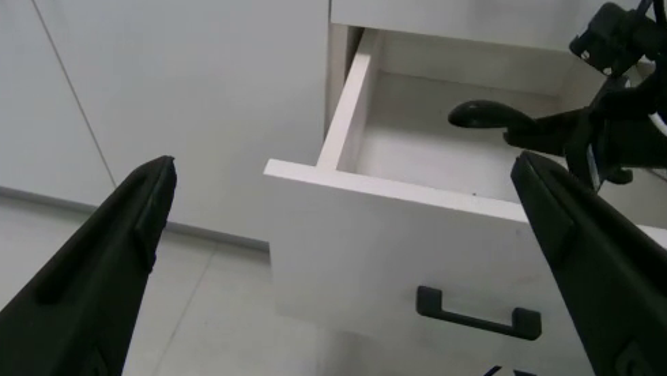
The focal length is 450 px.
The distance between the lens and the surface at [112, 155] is 70.9 centimetres.
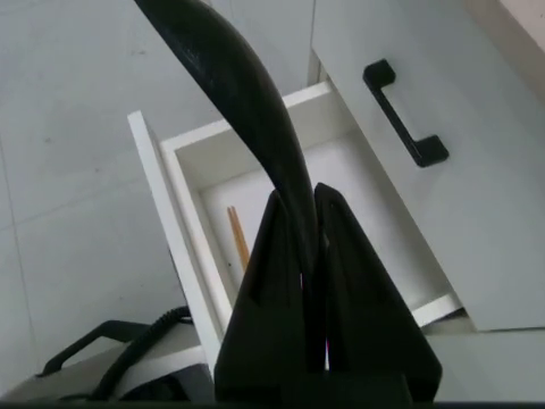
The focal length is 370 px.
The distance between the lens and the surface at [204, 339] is 35.8 centimetres.
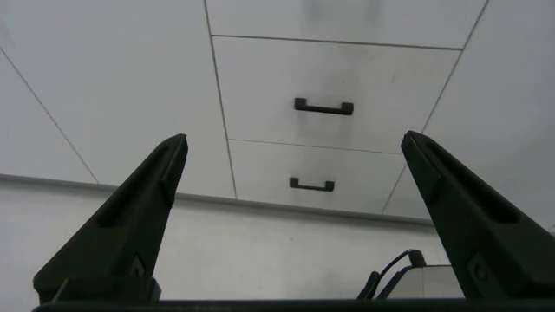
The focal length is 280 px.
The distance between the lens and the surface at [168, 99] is 52.1 centimetres.
